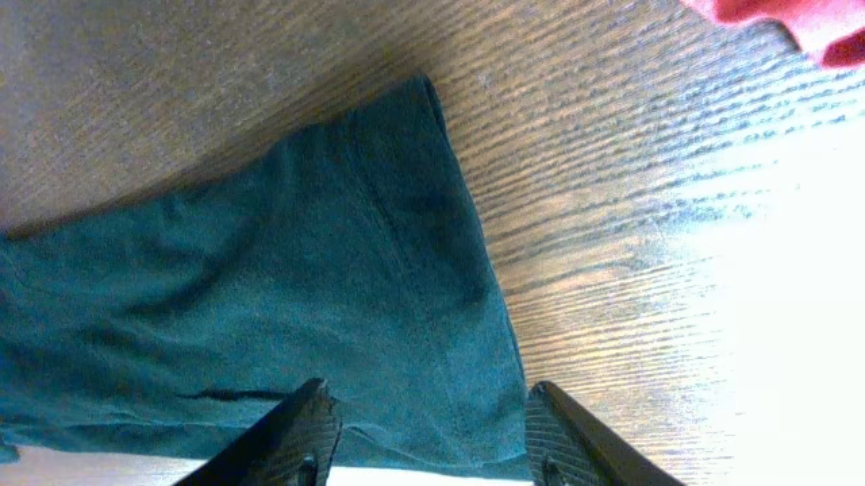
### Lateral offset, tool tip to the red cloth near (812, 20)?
right by 0.068 m

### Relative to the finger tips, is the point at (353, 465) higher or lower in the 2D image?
lower

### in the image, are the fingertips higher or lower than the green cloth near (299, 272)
lower

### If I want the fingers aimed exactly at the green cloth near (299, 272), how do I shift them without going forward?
left by 0.042 m, then up by 0.003 m

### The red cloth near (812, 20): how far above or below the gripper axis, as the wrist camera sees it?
up by 0.075 m

